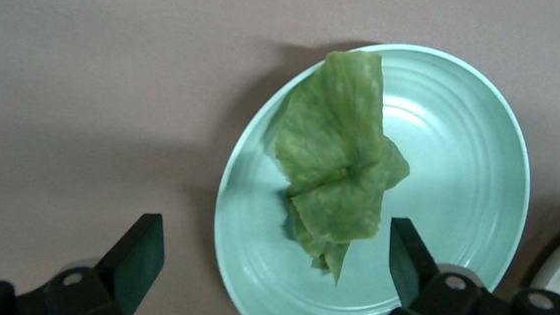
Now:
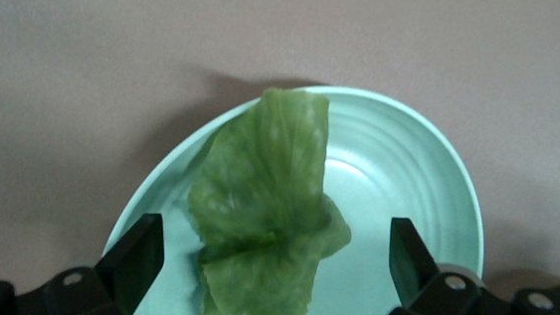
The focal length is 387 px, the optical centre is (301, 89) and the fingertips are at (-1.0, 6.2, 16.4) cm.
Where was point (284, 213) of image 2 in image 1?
[352, 151]
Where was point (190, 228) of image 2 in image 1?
[277, 170]
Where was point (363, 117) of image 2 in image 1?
[412, 68]
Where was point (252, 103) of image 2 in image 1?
[318, 65]
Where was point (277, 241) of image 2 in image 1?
[348, 175]
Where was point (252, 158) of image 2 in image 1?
[322, 109]
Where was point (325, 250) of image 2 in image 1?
[389, 181]
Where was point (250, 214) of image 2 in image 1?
[325, 154]
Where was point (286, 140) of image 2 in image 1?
[350, 92]
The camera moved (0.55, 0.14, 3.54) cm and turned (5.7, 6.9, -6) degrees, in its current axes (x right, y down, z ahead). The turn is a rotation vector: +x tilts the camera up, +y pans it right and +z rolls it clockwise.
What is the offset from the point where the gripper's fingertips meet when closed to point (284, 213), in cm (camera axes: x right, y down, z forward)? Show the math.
Match in image 1: (352, 151)
Lens distortion: small
With the camera's turn undone = (352, 151) rotated by (-5.7, -6.9, 6) degrees = (297, 193)
Parallax in y = 193 - 213 = -20 px
Pixels from centre = 193 - 89 = 104 px
Depth = (focal length × move down - pixels from centre × move ahead) / parallax = (387 × 0.14 - 104 × 3.54) / (-20) = (54.18 - 368.16) / (-20) = -313.98 / (-20) = 15.7 cm
Right of the camera = (x - centre x) × depth / focal length = (284 - 301) × 15.7 / 387 = -0.7 cm
Down from the camera = (y - centre y) × depth / focal length = (213 - 89) × 15.7 / 387 = 5.0 cm
Offset = (right, down, depth) - fingertips = (-0.7, 5.0, 15.7) - (-1.0, 6.2, 16.4) = (0.3, -1.2, -0.7) cm
Would the fingertips close on that exact spot? maybe
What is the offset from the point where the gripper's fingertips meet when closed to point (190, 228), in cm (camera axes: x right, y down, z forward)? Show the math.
Match in image 1: (277, 170)
Lens distortion: small
With the camera's turn undone = (277, 170) rotated by (-5.7, -6.9, 6) degrees = (218, 207)
Parallax in x = 218 - 190 = 28 px
Pixels from centre = 218 - 301 = -83 px
Depth = (focal length × move right - pixels from centre × move ahead) / parallax = (387 × 0.55 - (-83) × 3.54) / 28 = (212.85 - (-293.82)) / 28 = 506.67 / 28 = 18.1 cm
Right of the camera = (x - centre x) × depth / focal length = (190 - 301) × 18.1 / 387 = -5.2 cm
Down from the camera = (y - centre y) × depth / focal length = (228 - 89) × 18.1 / 387 = 6.5 cm
Offset = (right, down, depth) - fingertips = (-5.2, 6.5, 18.1) - (-1.0, 6.2, 16.4) = (-4.2, 0.3, 1.7) cm
Would the fingertips close on that exact spot? no
